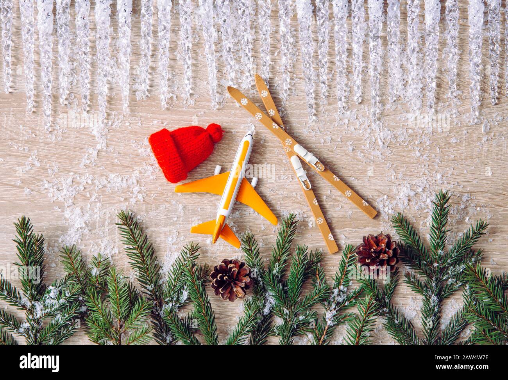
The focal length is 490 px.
Find the true width of the toy airplane. I need it in centimeters.
Answer: About 10.7 cm
Tell me how wide the wooden toy ski seen at 297,146 is. I need it in centimeters.
Answer: About 1.1 cm
Looking at the picture, what's the actual width of the white airplane fuselage, in centimeters?
Answer: About 1.4 cm
Sanity check: how long is the white airplane fuselage really, in centimeters?
Answer: About 12.0 cm
